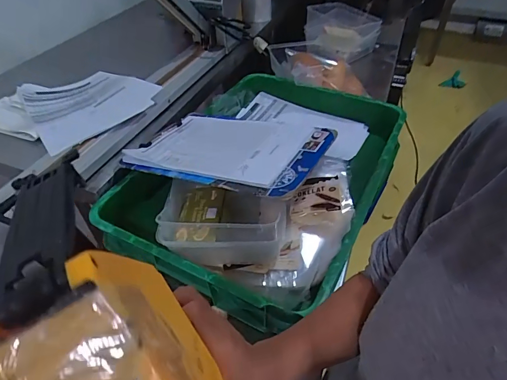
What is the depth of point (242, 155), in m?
0.66
